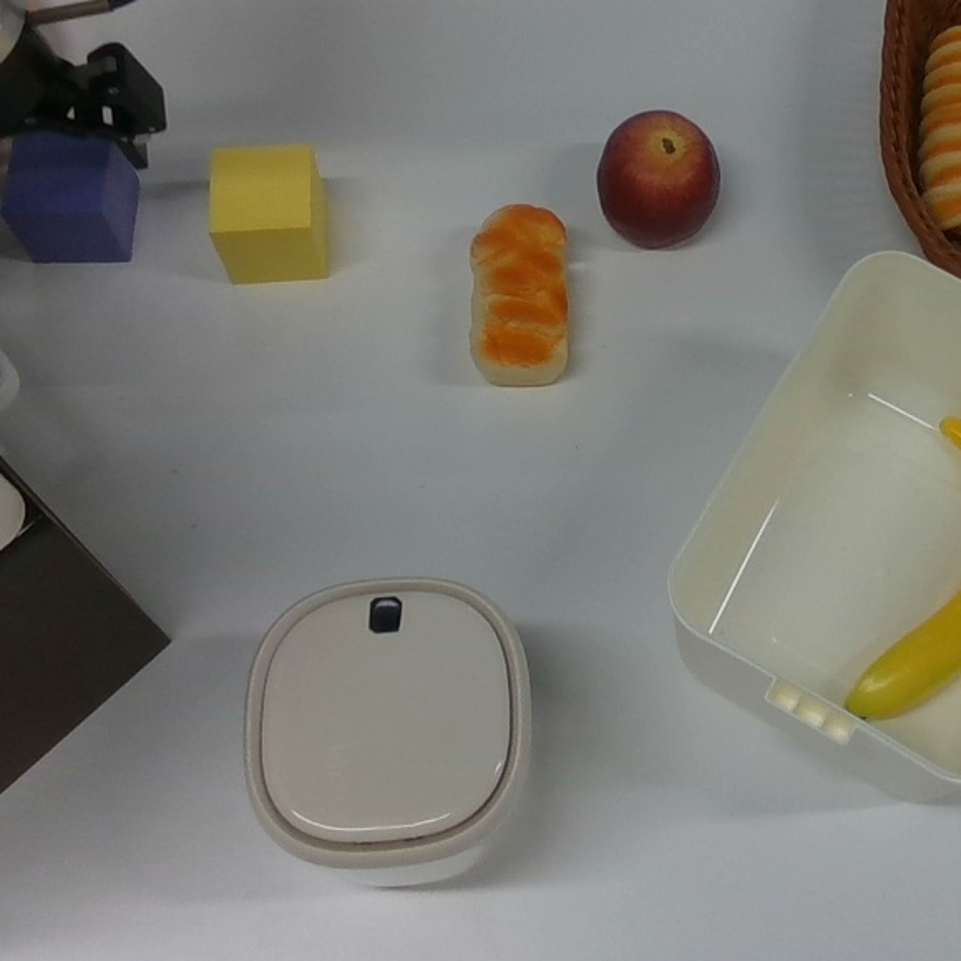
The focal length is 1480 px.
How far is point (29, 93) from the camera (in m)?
0.774
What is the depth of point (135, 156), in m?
0.888
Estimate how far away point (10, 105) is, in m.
0.770
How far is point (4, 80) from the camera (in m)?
0.752
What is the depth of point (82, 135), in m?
0.843
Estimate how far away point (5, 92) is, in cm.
75.9
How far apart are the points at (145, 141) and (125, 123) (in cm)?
2.9
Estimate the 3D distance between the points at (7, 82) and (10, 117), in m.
0.026
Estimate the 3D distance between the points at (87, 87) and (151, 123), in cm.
4.5
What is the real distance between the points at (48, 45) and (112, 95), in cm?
4.2
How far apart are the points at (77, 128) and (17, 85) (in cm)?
7.1
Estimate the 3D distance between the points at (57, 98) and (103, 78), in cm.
2.8
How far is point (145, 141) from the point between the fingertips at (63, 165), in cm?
6.0
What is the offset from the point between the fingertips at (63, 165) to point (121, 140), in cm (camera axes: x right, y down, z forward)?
4.9, -0.9, -3.9
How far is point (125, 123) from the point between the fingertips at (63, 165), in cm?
7.3
